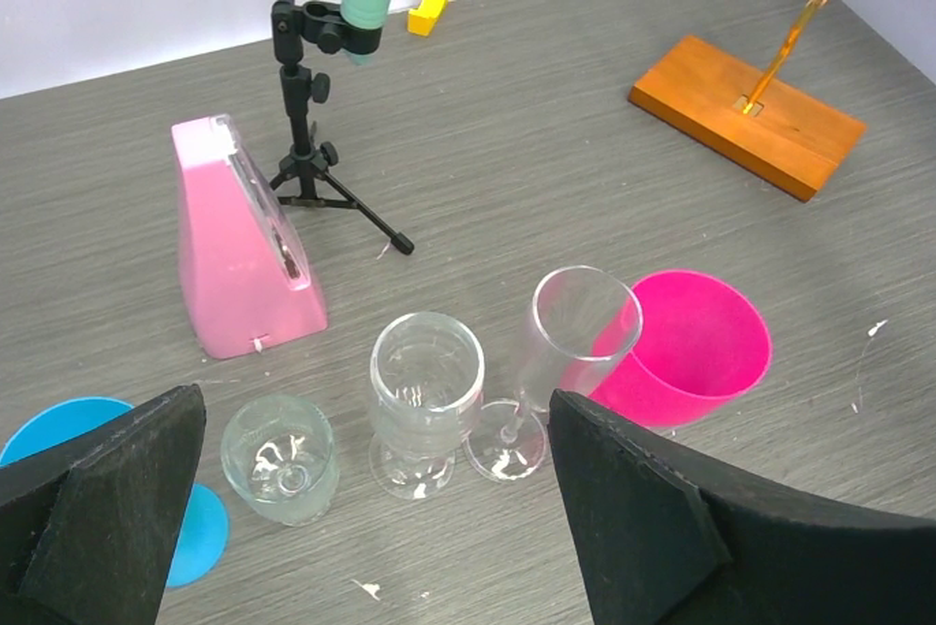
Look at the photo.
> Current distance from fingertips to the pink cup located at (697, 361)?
30.5 centimeters.
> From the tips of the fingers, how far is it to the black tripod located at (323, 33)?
33.0 centimeters.
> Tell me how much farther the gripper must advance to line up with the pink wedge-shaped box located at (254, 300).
22.5 centimeters.
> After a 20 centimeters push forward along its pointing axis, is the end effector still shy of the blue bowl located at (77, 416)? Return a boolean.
False
